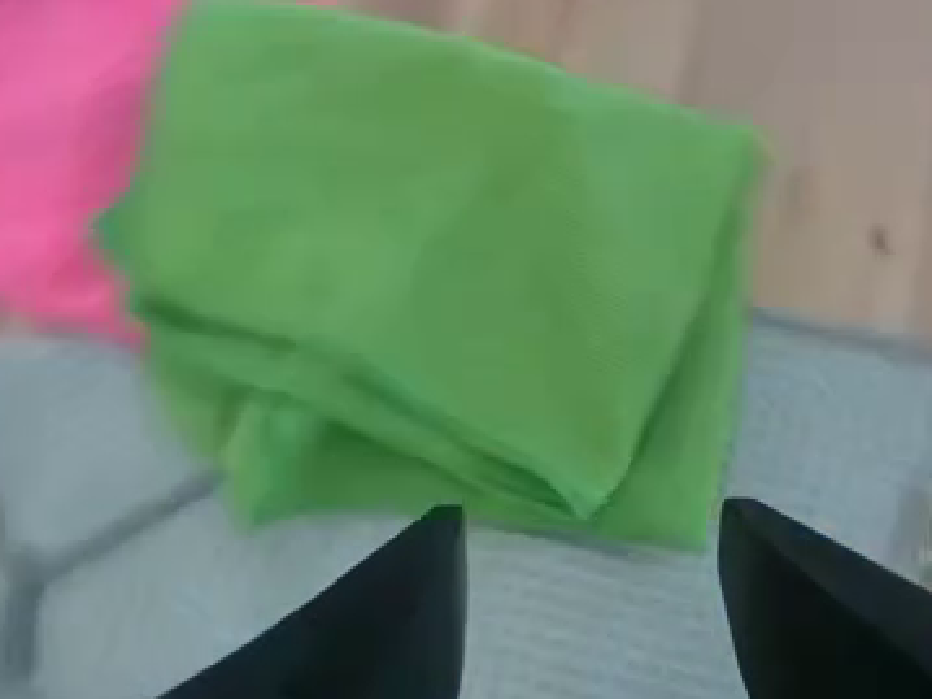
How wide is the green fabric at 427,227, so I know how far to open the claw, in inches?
It's about 8.2 in across.

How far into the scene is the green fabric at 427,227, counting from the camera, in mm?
The green fabric at 427,227 sits about 270 mm away.

